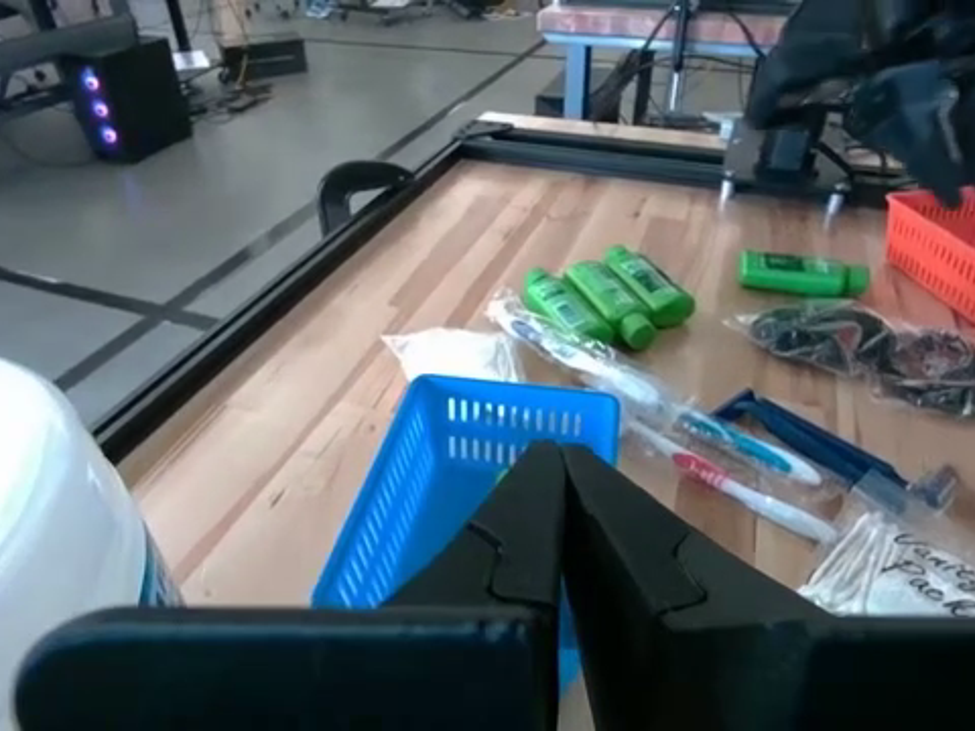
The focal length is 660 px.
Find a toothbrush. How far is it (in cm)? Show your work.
Pixel: (695, 468)
Edge pixels: (641, 438), (831, 539)
Apparent span = √((831 - 641)² + (539 - 438)²) = 215 px
Physical span ≈ 11.4 cm
Distance = focal length · physical span / apparent span = 660 · 11.4 / 215 = 35.0 cm
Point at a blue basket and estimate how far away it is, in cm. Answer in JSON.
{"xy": [466, 425], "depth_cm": 37.3}
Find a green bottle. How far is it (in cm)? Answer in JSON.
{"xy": [669, 303], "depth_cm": 49.1}
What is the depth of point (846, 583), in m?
0.301
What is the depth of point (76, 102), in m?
3.382
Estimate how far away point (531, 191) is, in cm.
73.4
